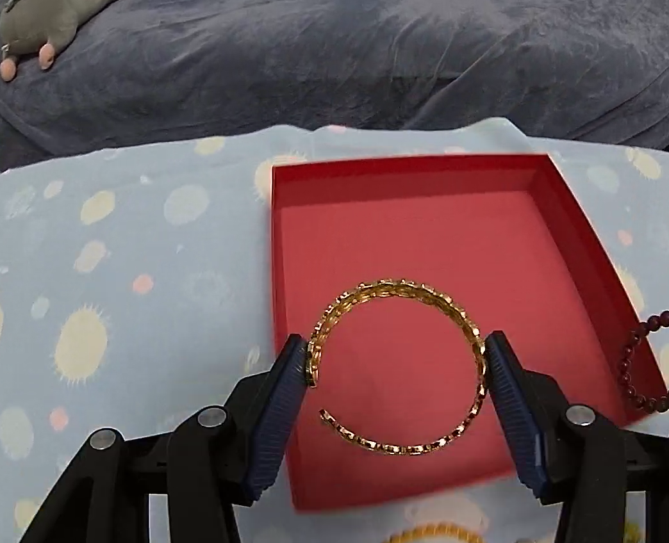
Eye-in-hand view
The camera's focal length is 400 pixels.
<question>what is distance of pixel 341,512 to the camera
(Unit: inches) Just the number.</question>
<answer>8.2</answer>
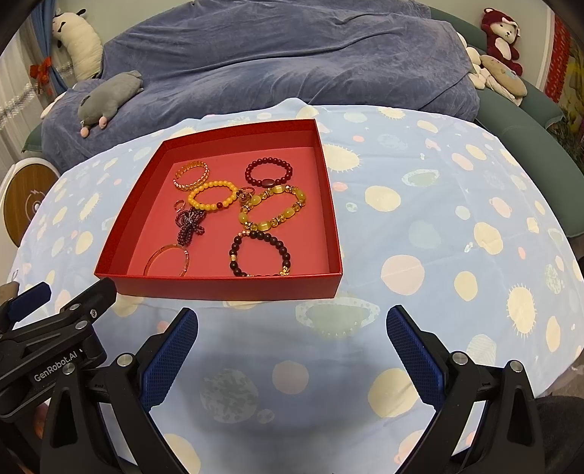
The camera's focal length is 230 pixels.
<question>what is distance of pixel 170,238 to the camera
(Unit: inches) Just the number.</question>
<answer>10.1</answer>
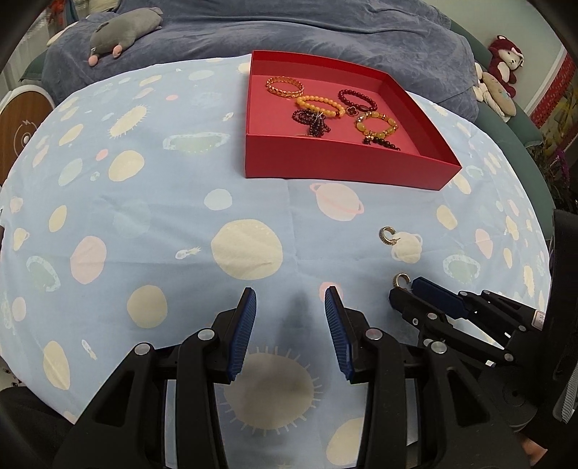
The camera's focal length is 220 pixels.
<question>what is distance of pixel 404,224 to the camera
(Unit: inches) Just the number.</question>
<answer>8.0</answer>
